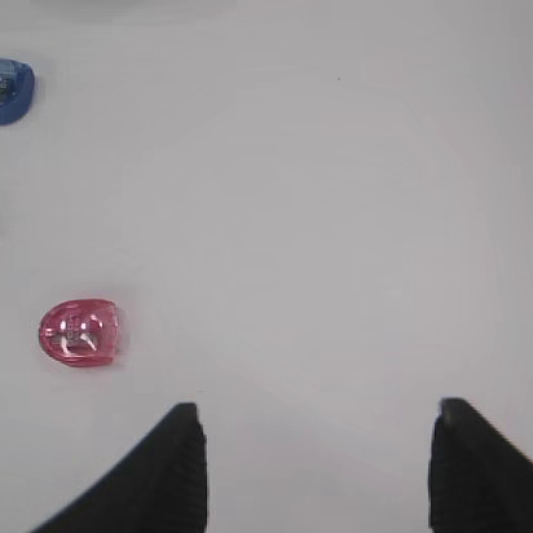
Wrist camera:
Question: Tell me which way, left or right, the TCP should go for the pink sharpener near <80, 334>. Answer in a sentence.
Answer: The side of the gripper that the pink sharpener near <80, 334> is on is the left.

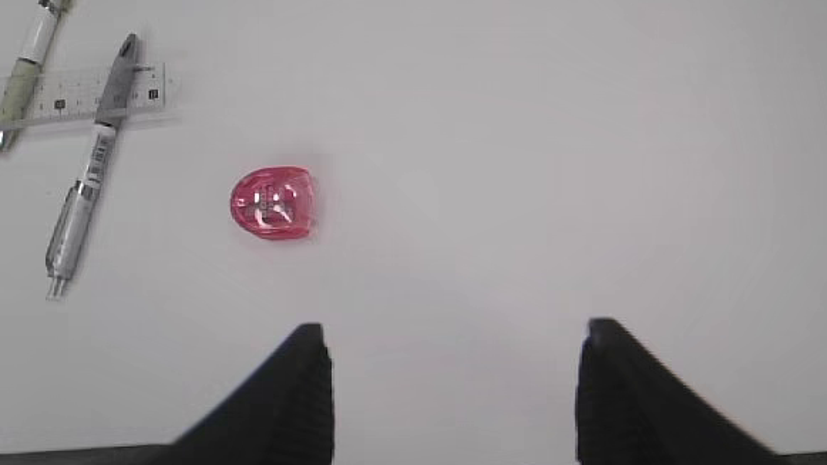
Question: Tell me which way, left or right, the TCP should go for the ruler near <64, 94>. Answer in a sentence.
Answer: The side of the gripper that the ruler near <64, 94> is on is the left.

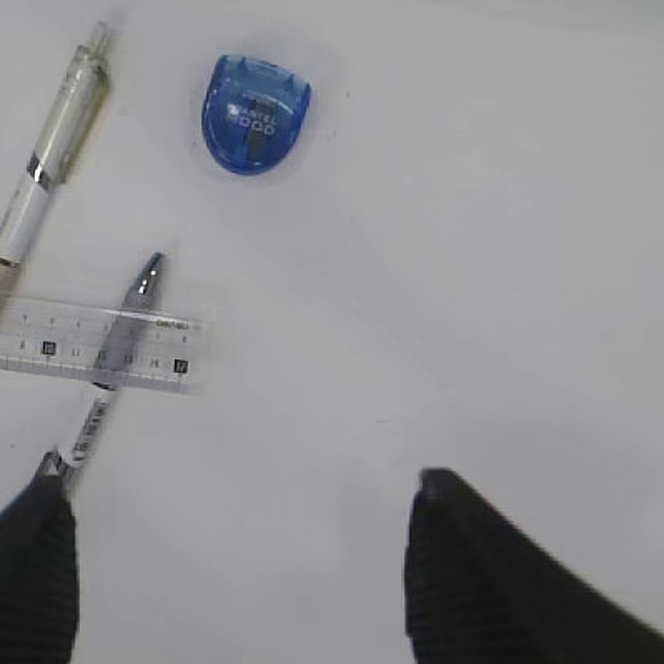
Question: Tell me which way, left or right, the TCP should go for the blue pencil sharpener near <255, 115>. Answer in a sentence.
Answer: The side of the gripper that the blue pencil sharpener near <255, 115> is on is the right.

